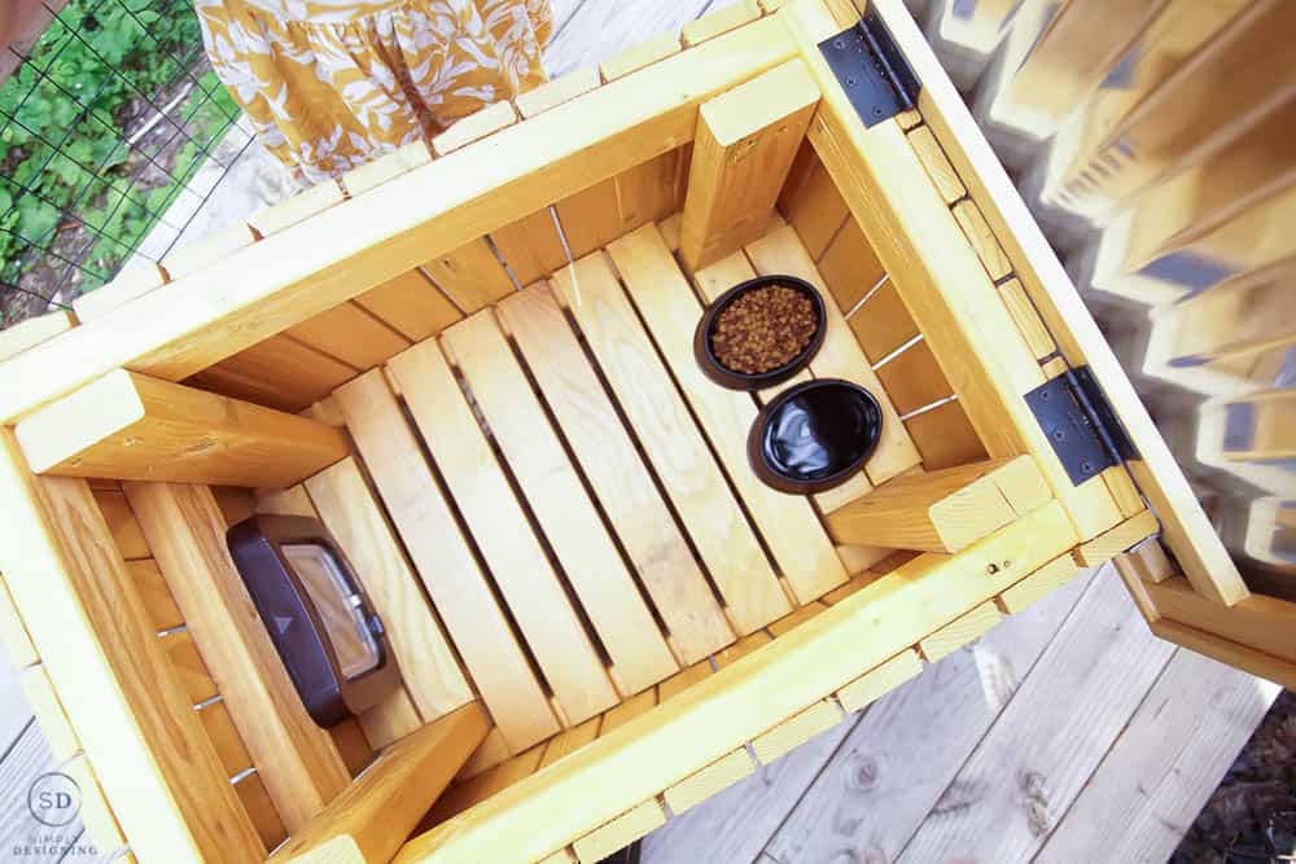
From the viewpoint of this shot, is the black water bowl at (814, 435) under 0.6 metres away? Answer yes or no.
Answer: no
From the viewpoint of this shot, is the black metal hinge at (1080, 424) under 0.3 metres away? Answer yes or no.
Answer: no
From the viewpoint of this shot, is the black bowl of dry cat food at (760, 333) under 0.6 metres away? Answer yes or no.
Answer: no
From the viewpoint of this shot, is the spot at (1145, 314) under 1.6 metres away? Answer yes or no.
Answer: yes
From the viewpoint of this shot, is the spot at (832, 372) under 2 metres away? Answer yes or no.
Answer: yes
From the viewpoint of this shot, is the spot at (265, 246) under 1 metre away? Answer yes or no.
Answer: yes
